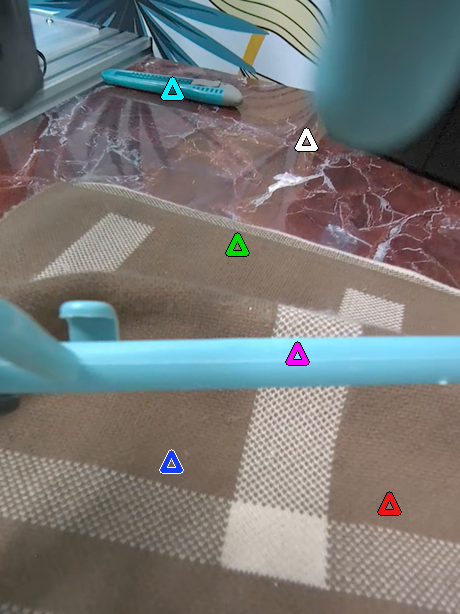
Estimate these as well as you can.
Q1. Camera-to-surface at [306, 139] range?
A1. 17.2 inches

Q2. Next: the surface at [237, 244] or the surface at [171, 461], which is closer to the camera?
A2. the surface at [171, 461]

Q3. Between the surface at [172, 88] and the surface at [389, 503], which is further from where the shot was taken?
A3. the surface at [172, 88]

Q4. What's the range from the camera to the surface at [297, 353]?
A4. 3.1 inches

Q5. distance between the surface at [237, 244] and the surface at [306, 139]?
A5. 9.6 inches

